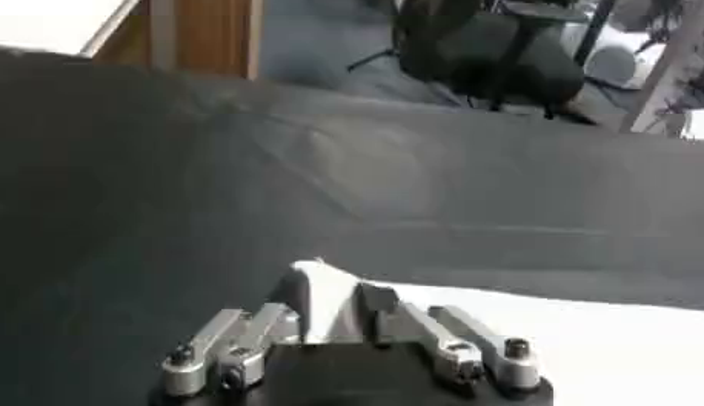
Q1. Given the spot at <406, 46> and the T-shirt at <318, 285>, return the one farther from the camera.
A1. Looks like the spot at <406, 46>.

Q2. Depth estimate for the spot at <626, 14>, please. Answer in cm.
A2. Close to 280.7 centimeters.

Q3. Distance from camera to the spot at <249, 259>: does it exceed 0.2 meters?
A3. Yes

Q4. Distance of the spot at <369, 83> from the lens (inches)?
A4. It's about 90.6 inches away.

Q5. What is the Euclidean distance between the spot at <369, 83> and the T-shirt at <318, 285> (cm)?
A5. That's roughly 215.9 centimeters.

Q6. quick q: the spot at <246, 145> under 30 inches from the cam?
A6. Yes

